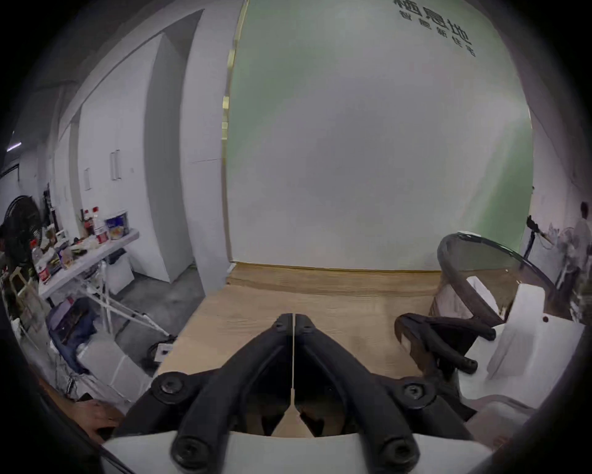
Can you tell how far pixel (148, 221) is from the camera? 42.8 inches
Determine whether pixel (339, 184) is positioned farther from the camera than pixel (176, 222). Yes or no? No
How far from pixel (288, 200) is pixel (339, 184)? 4.3 inches
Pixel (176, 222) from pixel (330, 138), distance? 59.8 inches
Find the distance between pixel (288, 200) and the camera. 14.2 inches
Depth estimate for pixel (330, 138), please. 12.0 inches
